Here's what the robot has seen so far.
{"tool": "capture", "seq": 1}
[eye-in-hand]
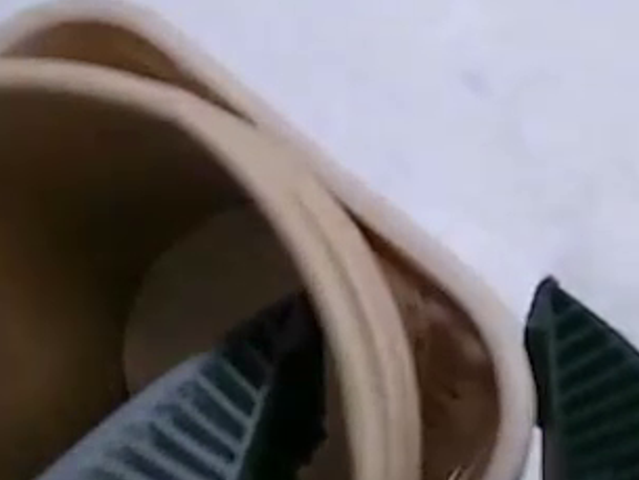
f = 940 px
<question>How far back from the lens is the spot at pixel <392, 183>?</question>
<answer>Relative to the camera, the spot at pixel <392, 183> sits at a depth of 25.5 centimetres.</answer>
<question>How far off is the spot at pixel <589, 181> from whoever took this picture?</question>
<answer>From the look of it, the spot at pixel <589, 181> is 24.2 centimetres from the camera.</answer>
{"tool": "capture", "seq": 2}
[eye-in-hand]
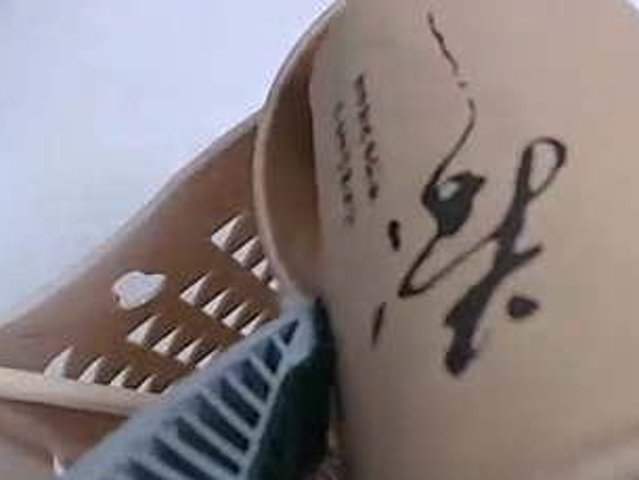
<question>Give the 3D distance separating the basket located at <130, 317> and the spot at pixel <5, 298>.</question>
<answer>The 3D distance between the basket located at <130, 317> and the spot at pixel <5, 298> comes to 16.9 centimetres.</answer>
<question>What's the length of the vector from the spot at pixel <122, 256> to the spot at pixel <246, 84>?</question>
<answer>A string stretched from the spot at pixel <122, 256> to the spot at pixel <246, 84> would measure 17.7 centimetres.</answer>
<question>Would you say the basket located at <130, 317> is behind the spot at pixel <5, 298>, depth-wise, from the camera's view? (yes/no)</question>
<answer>No</answer>
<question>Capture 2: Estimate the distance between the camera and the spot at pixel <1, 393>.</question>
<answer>From the lens, the spot at pixel <1, 393> is about 19.6 centimetres away.</answer>
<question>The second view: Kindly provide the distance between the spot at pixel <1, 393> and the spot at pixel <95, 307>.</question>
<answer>From the spot at pixel <1, 393> to the spot at pixel <95, 307> it is 2.6 centimetres.</answer>
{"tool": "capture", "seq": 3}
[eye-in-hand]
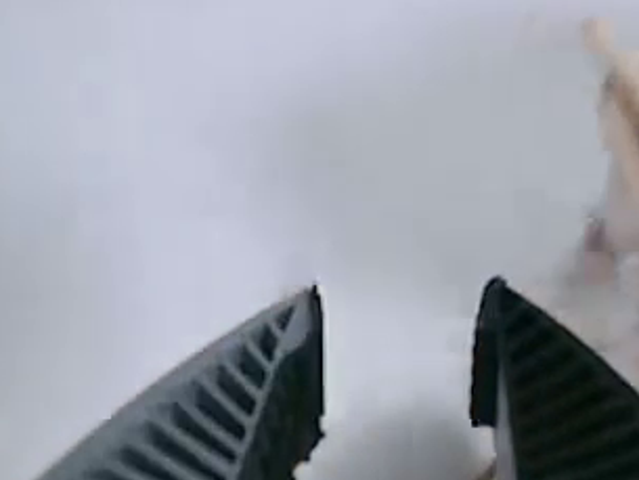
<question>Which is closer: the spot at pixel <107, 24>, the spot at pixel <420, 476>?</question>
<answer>Of the spot at pixel <107, 24> and the spot at pixel <420, 476>, the shallower in depth is the spot at pixel <420, 476>.</answer>
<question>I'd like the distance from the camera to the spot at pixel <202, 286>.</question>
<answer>The spot at pixel <202, 286> appears at a camera distance of 35.6 centimetres.</answer>
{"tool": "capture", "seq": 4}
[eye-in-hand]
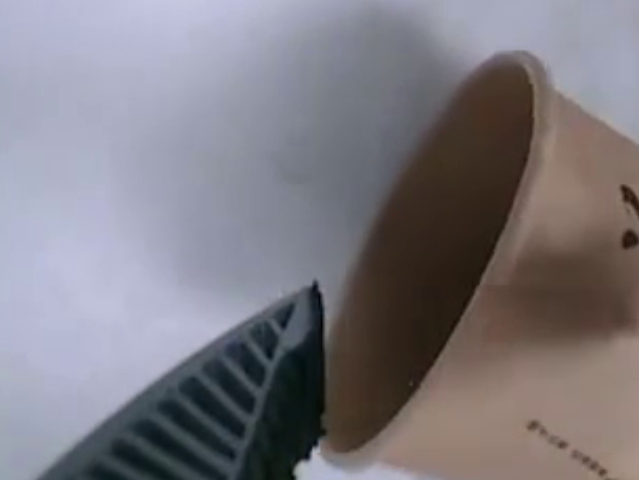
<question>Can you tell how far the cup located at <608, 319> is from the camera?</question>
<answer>Looking through the camera, the cup located at <608, 319> is about 13.4 centimetres away.</answer>
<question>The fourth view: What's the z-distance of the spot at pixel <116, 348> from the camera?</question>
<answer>Along the camera's viewing axis, the spot at pixel <116, 348> is 22.1 centimetres out.</answer>
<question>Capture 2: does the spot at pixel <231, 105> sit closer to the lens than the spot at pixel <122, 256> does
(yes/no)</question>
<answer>No</answer>
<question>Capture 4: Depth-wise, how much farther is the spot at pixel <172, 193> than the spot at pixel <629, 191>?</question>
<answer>Seen from the camera, the spot at pixel <172, 193> lies further off than the spot at pixel <629, 191> by about 6.7 centimetres.</answer>
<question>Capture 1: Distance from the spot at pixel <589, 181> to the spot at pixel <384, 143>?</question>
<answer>The actual distance between the spot at pixel <384, 143> and the spot at pixel <589, 181> is close to 5.6 centimetres.</answer>
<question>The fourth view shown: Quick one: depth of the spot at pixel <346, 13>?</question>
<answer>The spot at pixel <346, 13> appears at a camera distance of 18.6 centimetres.</answer>
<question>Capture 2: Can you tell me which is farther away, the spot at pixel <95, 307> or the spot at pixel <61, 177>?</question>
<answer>Between the spot at pixel <95, 307> and the spot at pixel <61, 177>, the more distant from the lens is the spot at pixel <61, 177>.</answer>
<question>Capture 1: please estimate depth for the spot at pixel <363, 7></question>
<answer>The depth at the spot at pixel <363, 7> is 26.4 centimetres.</answer>
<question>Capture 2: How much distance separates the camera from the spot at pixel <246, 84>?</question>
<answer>The camera's distance to the spot at pixel <246, 84> comes out to 37.2 centimetres.</answer>
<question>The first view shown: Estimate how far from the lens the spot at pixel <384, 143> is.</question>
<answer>Measured from the camera, the spot at pixel <384, 143> is 25.8 centimetres away.</answer>
